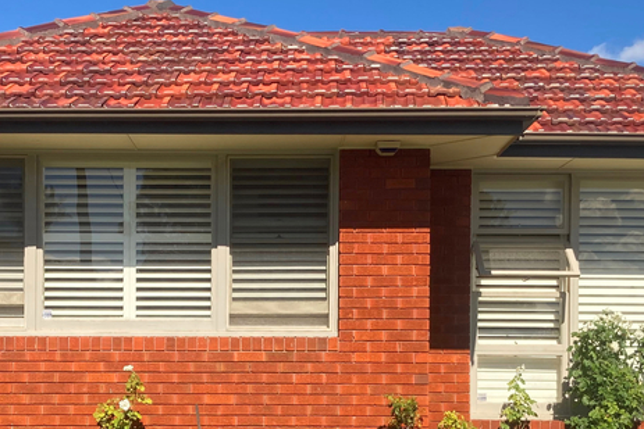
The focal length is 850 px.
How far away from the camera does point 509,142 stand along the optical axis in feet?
25.5

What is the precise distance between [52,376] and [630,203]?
596 cm

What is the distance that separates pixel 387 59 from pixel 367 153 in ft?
5.06

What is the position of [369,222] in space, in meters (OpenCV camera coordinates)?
(0.41, 0.08, 7.56)

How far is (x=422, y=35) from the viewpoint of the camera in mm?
11395

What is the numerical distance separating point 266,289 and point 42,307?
204cm

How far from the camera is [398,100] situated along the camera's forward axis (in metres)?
7.38

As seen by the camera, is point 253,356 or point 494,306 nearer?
point 253,356

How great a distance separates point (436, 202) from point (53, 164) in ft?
12.3

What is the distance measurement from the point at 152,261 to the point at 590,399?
14.2ft

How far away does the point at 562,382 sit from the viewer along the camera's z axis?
8620 mm

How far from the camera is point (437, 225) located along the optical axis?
870 centimetres

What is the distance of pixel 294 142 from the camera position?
7.64 meters

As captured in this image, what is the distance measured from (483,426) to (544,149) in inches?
107

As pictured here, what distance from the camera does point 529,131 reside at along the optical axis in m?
8.17

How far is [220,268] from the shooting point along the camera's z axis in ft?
25.2

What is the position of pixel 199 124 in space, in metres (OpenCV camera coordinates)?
(-1.04, -0.75, 7.25)

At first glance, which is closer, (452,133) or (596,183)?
(452,133)

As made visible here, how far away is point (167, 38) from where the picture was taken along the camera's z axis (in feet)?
30.0

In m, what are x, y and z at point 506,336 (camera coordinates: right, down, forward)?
(1.87, 1.25, 8.72)
